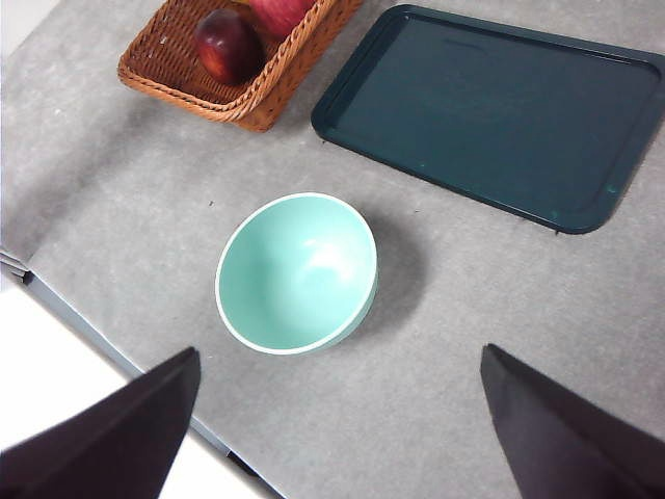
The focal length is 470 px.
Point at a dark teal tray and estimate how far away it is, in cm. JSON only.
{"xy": [534, 124], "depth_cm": 36.9}
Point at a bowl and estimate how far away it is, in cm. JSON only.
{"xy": [296, 280], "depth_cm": 38.1}
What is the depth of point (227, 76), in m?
0.47
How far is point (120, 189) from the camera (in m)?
0.49
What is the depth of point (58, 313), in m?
0.45
